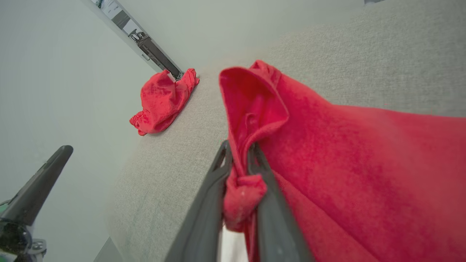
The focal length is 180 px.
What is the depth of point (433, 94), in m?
0.132
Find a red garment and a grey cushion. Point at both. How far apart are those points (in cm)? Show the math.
Red garment: at (165, 94), depth ≈ 38.1 cm
Grey cushion: at (382, 61), depth ≈ 17.7 cm
Gap across the image ≈ 29.4 cm
Depth gap = 38.1 - 17.7 = 20.4 cm
Straight-line distance = √(gap across the image² + depth gap²) = √(29.4² + 20.4²) = 35.8 cm
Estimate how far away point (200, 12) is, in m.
0.737
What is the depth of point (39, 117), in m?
0.590
